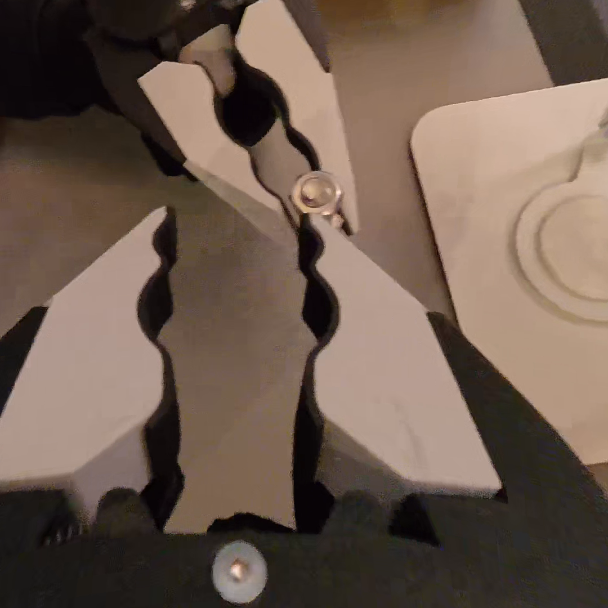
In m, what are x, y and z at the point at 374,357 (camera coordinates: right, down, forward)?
(0.012, 0.009, 0.086)

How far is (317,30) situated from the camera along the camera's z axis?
17.4cm

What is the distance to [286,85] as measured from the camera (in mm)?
174

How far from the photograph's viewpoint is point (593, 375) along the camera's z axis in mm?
284

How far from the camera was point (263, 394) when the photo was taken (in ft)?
0.90

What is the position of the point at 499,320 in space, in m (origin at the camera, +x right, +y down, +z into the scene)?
(0.109, 0.006, 0.287)

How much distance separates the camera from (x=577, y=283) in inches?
11.24

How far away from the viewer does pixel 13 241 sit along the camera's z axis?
0.28 meters

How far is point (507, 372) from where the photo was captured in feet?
0.92

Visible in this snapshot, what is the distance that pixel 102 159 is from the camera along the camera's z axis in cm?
29.8

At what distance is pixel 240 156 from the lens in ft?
0.57

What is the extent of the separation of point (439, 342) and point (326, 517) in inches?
8.05

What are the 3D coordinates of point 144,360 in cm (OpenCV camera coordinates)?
(-2.9, 1.0, 7.9)
